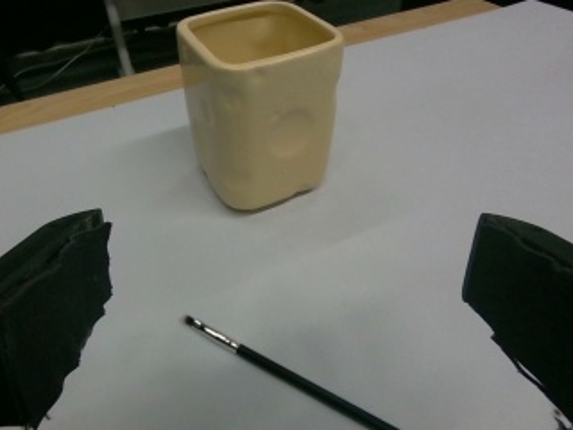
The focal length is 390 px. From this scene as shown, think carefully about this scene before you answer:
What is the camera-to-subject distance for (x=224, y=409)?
0.614 ft

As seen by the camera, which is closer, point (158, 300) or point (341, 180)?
point (158, 300)

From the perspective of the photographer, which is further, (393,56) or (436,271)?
(393,56)

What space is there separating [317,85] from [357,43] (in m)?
0.340

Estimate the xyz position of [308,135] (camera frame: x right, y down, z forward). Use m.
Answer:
(0.013, -0.050, 0.246)

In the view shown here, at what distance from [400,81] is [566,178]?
0.176 m

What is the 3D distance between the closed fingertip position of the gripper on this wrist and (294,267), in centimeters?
13.6

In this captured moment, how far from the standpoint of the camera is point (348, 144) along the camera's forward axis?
0.338 m

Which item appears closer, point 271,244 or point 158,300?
point 158,300

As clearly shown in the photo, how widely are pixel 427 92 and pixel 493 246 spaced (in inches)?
13.85

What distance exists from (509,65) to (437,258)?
0.304 meters

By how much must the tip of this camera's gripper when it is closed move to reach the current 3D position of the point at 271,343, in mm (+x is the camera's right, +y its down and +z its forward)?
(-8, 62, 98)

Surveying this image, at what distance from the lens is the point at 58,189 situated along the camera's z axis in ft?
0.949

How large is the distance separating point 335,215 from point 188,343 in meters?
0.132

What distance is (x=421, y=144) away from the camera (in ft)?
1.117

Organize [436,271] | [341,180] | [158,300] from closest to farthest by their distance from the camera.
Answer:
[158,300] → [436,271] → [341,180]

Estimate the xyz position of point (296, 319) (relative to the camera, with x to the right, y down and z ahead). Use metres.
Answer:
(0.005, 0.060, 0.222)

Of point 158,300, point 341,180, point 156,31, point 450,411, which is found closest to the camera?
point 450,411

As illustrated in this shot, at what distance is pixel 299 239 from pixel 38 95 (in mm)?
1767

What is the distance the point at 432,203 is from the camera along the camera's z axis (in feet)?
0.955

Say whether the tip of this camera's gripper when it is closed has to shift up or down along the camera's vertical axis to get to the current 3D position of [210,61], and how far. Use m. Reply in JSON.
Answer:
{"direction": "up", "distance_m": 0.088}

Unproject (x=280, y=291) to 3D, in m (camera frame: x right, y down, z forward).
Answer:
(-0.004, 0.046, 0.235)

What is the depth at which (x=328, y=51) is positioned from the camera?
0.701 ft

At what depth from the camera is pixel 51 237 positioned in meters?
0.073

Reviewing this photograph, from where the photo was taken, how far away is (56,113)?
1.300ft

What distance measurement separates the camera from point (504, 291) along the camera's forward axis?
3.31 inches

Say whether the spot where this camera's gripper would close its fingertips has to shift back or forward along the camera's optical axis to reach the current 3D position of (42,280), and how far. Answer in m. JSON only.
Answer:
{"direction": "back", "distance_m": 0.051}
